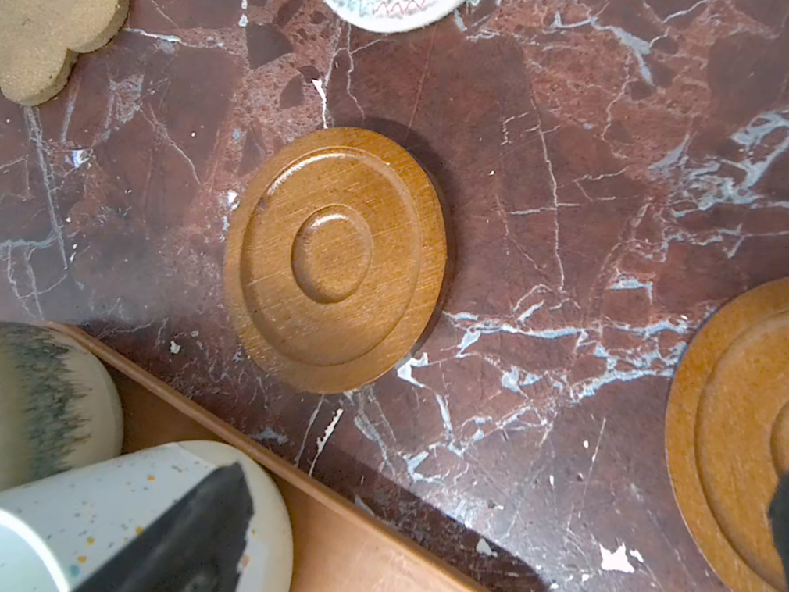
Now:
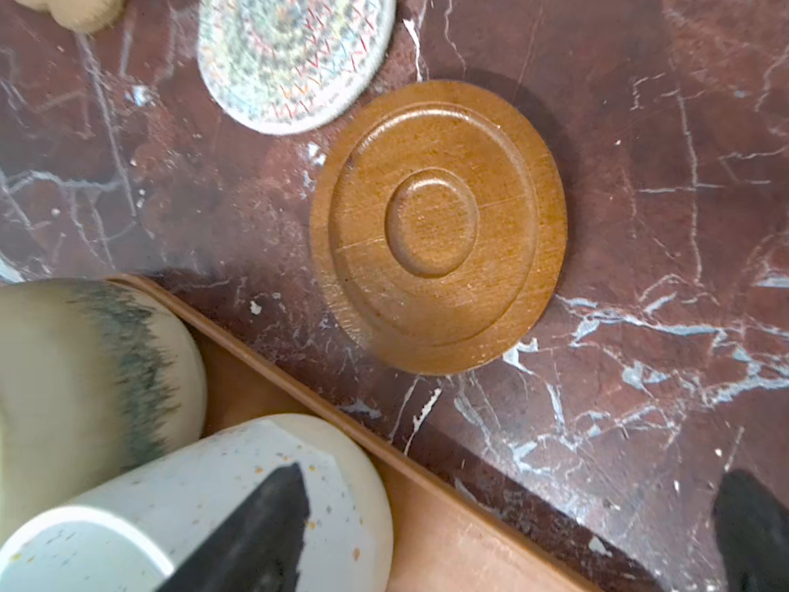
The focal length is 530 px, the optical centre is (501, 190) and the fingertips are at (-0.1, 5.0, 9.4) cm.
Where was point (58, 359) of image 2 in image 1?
out of view
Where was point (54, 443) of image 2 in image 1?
out of view
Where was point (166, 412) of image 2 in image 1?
[74, 441]
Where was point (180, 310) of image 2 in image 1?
[101, 351]
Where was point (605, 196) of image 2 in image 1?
[482, 220]
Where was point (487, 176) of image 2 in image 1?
[379, 208]
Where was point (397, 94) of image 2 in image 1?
[303, 141]
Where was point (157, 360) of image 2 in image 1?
[69, 391]
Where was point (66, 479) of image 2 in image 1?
out of view
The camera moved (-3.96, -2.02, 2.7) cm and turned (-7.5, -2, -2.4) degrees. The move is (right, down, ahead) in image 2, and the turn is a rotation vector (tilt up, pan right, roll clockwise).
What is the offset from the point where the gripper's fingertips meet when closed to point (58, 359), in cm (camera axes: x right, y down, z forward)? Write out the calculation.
In image 1: out of view, so can't triangulate
Depth by eye ≈ 17.6 cm
Right of the camera ≈ -14.7 cm
Down from the camera ≈ 5.3 cm
Offset = (right, down, depth) - fingertips = (-14.7, 5.3, 17.6) - (-0.1, 5.0, 9.4) = (-14.6, 0.3, 8.2) cm
Would the fingertips close on that exact spot? no
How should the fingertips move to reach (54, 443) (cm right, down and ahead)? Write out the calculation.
In image 1: out of view, so can't triangulate
Depth by eye ≈ 16.6 cm
Right of the camera ≈ -14.0 cm
Down from the camera ≈ 7.4 cm
Offset = (right, down, depth) - fingertips = (-14.0, 7.4, 16.6) - (-0.1, 5.0, 9.4) = (-13.9, 2.4, 7.2) cm
Would the fingertips close on that exact spot? no
